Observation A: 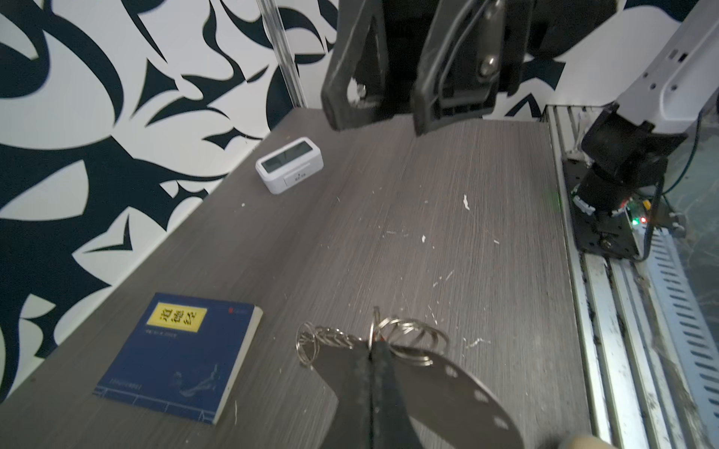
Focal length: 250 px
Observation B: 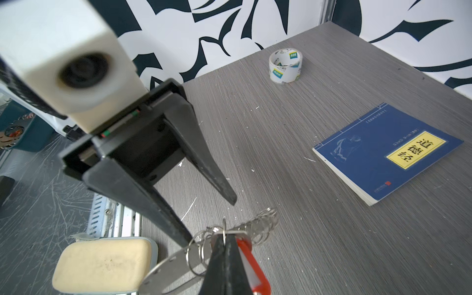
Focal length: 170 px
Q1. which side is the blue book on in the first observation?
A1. Left

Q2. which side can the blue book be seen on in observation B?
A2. Right

